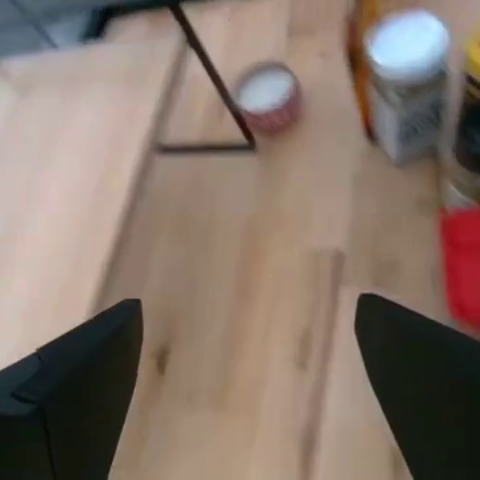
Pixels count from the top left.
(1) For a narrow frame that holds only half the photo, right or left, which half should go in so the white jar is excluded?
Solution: left
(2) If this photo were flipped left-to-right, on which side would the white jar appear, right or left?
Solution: left
